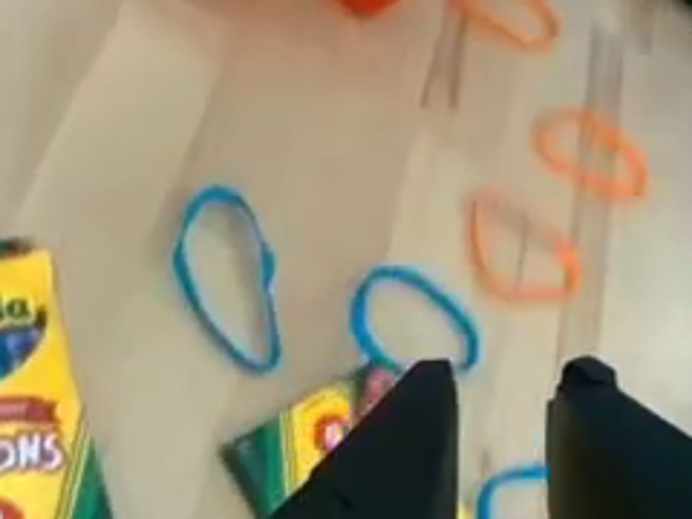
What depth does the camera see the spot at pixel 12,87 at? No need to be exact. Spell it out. thirty-five centimetres
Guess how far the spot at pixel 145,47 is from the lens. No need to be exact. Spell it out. thirty-nine centimetres
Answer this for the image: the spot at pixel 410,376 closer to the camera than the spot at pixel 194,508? yep
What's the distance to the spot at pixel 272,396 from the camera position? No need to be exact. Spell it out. thirty-five centimetres
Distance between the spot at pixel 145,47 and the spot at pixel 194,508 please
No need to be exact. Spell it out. nineteen centimetres
